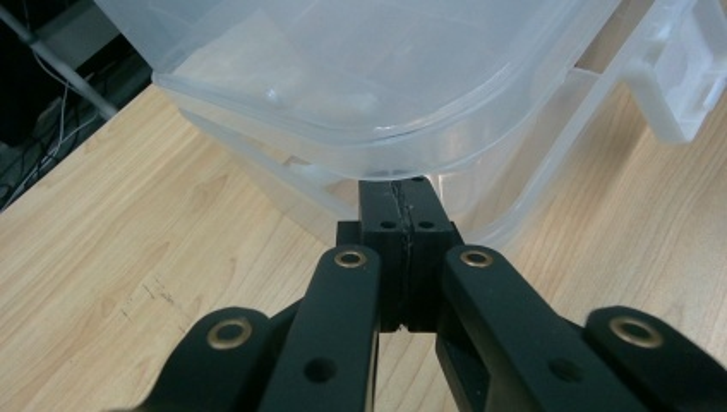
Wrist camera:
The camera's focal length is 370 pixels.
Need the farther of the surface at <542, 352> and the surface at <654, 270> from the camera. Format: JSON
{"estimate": "surface at <654, 270>"}

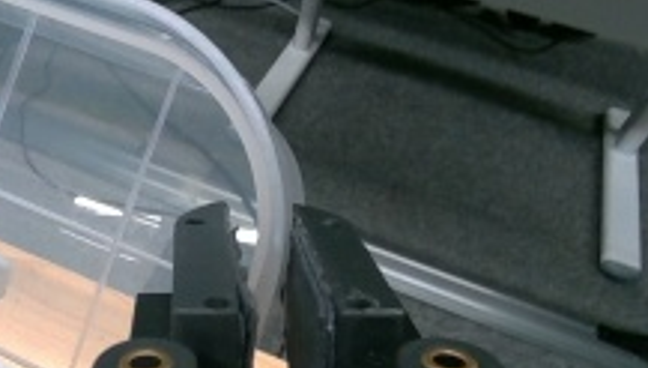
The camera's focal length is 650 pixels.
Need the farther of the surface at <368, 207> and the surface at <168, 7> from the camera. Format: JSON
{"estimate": "surface at <168, 7>"}

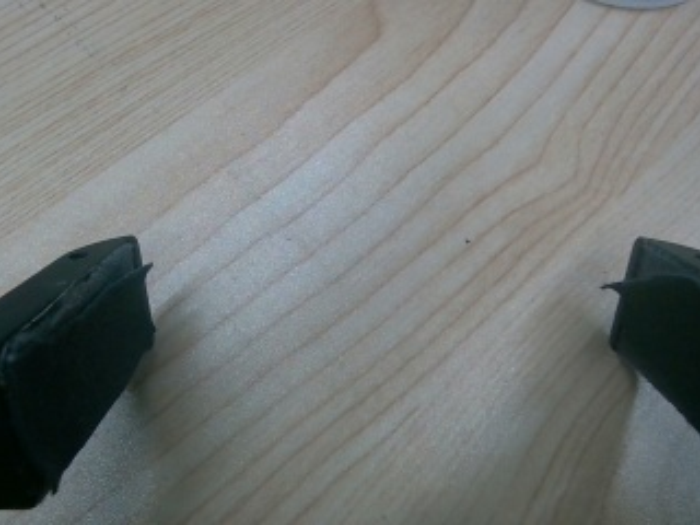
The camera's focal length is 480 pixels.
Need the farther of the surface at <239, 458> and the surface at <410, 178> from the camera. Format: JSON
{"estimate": "surface at <410, 178>"}

